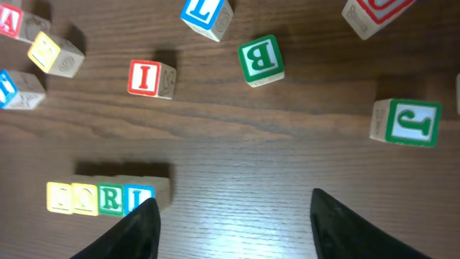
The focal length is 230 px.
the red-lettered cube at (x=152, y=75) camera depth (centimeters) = 20
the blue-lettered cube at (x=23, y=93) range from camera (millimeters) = 242
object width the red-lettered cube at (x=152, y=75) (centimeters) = 4
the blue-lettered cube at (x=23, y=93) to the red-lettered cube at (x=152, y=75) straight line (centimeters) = 16
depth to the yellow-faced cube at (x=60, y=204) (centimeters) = 23
